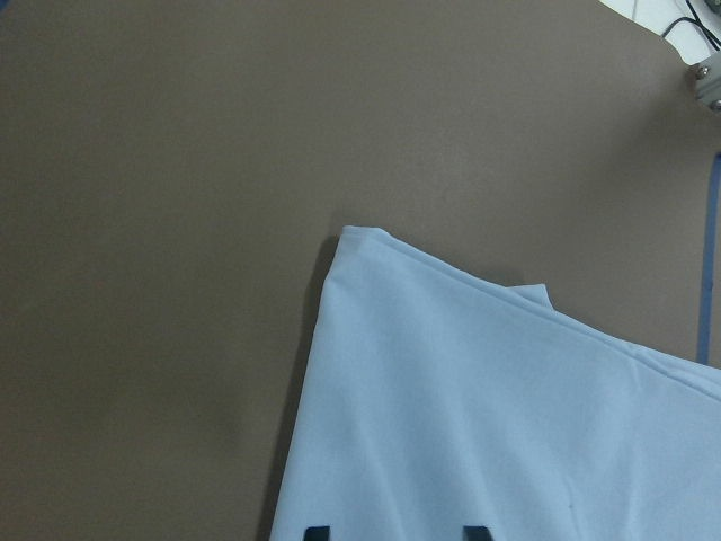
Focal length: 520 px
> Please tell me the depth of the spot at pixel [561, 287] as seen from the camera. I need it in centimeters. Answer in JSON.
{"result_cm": 28.3}
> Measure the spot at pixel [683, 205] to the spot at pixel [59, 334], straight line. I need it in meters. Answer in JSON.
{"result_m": 0.360}
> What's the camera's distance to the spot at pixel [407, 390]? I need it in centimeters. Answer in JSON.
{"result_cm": 23.1}
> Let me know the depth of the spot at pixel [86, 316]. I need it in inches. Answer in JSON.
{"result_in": 7.4}
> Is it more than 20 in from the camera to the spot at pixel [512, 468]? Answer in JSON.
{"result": false}
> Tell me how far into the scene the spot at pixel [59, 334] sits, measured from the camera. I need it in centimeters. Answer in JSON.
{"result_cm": 18.4}
